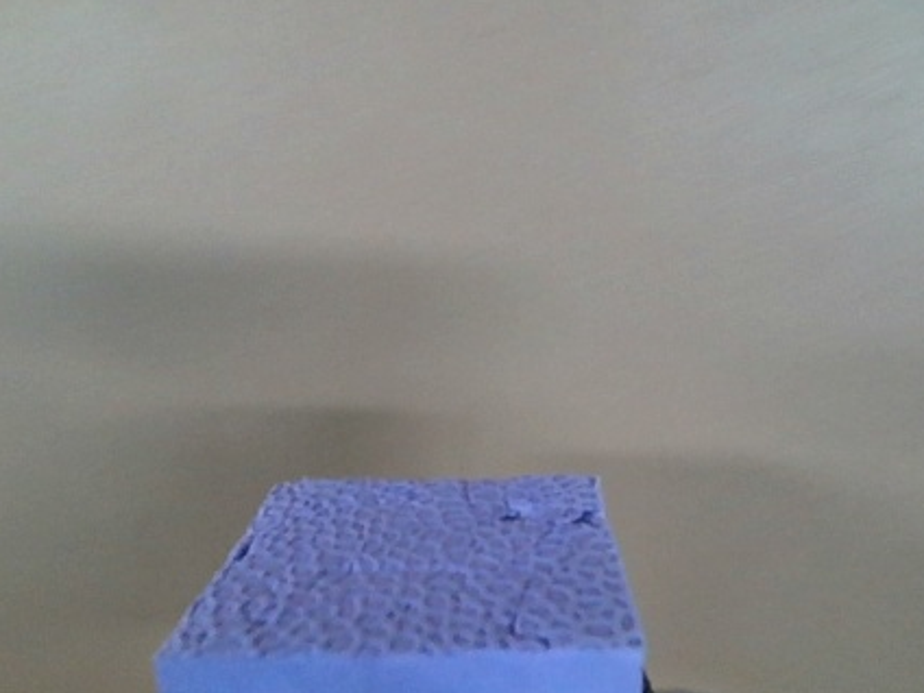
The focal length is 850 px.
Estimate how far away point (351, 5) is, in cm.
23.4
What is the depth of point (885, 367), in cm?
24.1
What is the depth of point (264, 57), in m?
0.24
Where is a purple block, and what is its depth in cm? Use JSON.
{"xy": [445, 626], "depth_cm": 11.5}
